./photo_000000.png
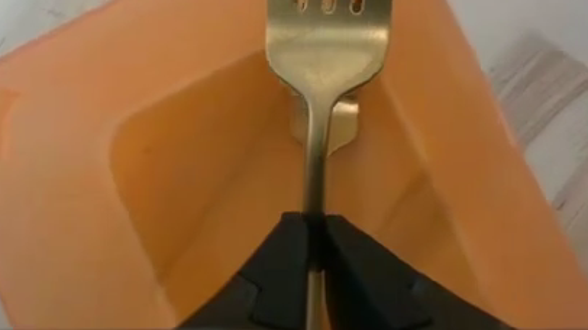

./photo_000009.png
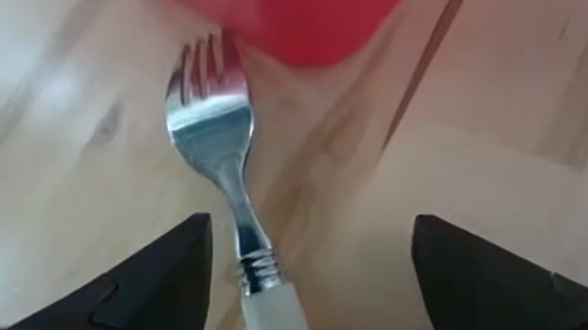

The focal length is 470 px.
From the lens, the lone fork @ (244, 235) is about 12cm away.
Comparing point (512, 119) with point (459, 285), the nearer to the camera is point (459, 285).
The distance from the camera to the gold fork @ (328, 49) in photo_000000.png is 10cm.
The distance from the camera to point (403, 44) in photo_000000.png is 17cm.
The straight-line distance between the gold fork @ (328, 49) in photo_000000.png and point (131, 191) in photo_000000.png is 11cm.
